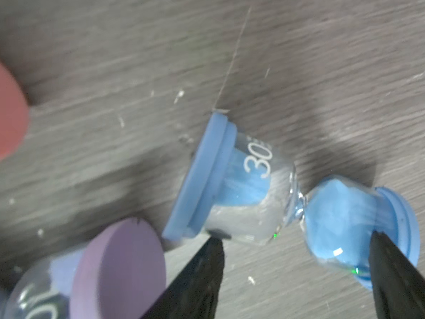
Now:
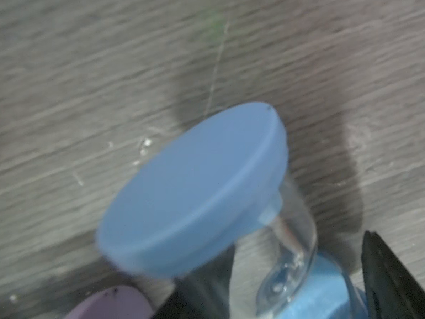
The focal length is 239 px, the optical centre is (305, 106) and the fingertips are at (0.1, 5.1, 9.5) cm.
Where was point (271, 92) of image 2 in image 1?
[276, 61]
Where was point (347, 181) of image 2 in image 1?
[328, 136]
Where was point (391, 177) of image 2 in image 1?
[360, 135]
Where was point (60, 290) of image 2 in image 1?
[83, 226]
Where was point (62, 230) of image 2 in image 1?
[98, 166]
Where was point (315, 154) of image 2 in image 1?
[305, 112]
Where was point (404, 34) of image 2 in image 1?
[368, 27]
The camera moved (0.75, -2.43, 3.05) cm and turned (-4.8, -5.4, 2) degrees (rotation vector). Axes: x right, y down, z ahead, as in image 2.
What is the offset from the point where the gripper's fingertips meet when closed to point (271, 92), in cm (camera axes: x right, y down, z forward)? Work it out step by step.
In image 1: (276, 61)
Lens distortion: small
With the camera's turn undone = (276, 61) rotated by (4.8, 5.4, -2) degrees = (296, 41)
Disparity in y = 41 - 92 = -51 px
Pixels from centre = 41 - 106 = -65 px
Depth = (focal length · move down - pixels from centre · move ahead) / disparity = (239 · (-2.43) - (-65) · 3.05) / (-51) = (-580.77 - (-198.25)) / (-51) = -382.52 / (-51) = 7.5 cm
Right of the camera = (x - centre x) · depth / focal length = (271 - 305) · 7.5 / 239 = -1.1 cm
Down from the camera = (y - centre y) · depth / focal length = (92 - 106) · 7.5 / 239 = -0.4 cm
From the fingertips = (right, down, depth) - fingertips = (-1.1, -0.4, 7.5) - (0.1, 5.1, 9.5) = (-1.2, -5.5, -2.0) cm
Between the fingers? no
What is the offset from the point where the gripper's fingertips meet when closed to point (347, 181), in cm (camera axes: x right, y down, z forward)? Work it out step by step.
In image 1: (328, 136)
Lens distortion: small
With the camera's turn undone = (328, 136) rotated by (4.8, 5.4, -2) degrees = (351, 115)
Disparity in y = 115 - 181 = -66 px
Pixels from centre = 115 - 106 = 9 px
Depth = (focal length · move down - pixels from centre · move ahead) / disparity = (239 · (-2.43) - 9 · 3.05) / (-66) = (-580.77 - 27.45) / (-66) = -608.22 / (-66) = 9.2 cm
Right of the camera ≈ 1.6 cm
Down from the camera ≈ 2.7 cm
From the fingertips = (right, down, depth) - fingertips = (1.6, 2.7, 9.2) - (0.1, 5.1, 9.5) = (1.5, -2.4, -0.3) cm
Between the fingers? no
